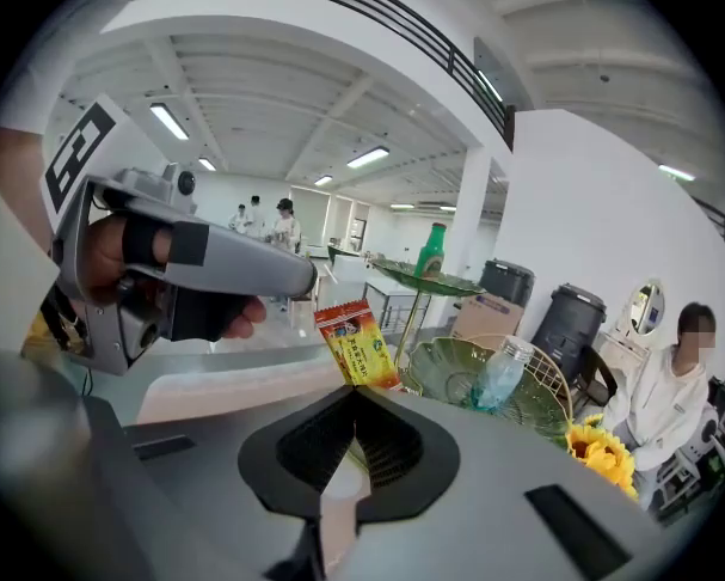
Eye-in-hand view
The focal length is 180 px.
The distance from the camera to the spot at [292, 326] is 87.2in.
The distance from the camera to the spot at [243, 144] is 105.6in.
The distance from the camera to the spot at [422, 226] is 224.5in.
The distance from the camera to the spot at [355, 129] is 82.4in.
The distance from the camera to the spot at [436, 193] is 171.6in.
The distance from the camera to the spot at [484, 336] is 65.5in.
